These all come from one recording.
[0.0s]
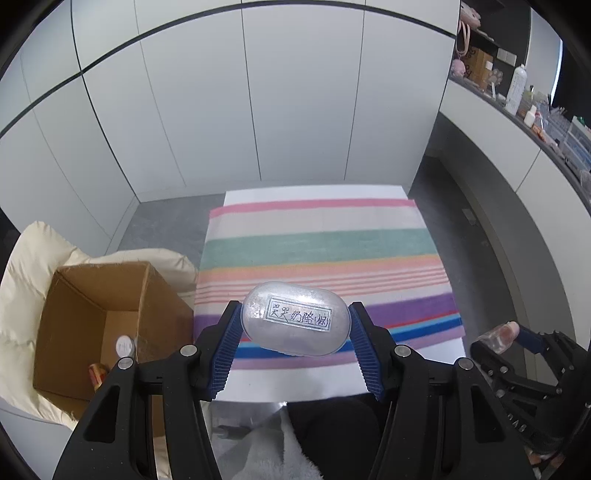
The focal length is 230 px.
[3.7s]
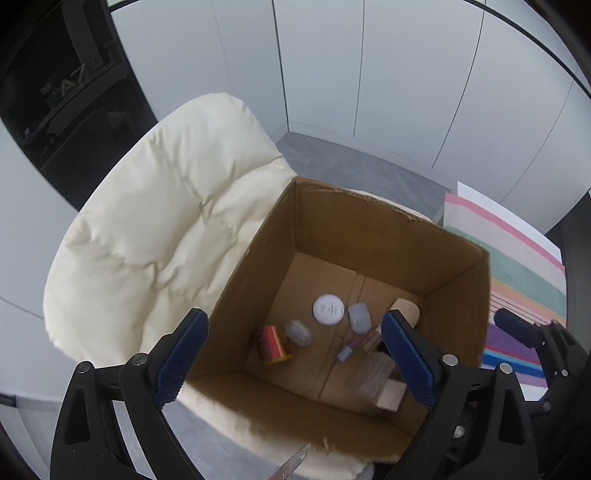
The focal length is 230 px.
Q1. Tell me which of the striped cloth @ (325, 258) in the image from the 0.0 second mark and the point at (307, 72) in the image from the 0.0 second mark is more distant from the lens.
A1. point at (307, 72) in the image from the 0.0 second mark

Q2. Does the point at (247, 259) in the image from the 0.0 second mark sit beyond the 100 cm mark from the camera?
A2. No.

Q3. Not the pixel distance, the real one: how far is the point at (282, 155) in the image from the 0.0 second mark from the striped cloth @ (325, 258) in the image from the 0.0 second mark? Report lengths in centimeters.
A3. 78.7

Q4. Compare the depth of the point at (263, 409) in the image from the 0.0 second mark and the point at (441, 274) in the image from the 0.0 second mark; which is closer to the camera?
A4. point at (441, 274) in the image from the 0.0 second mark

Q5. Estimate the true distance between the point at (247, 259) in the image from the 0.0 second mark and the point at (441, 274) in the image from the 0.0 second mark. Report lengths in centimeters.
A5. 47.1

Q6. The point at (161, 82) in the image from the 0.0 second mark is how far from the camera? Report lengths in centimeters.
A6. 69.1

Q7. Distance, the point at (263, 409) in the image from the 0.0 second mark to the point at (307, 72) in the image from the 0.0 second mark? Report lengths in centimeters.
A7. 133.1

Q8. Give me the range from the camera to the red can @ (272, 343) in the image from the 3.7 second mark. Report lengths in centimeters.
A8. 34.1

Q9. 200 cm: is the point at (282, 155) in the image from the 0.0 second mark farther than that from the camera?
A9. No.

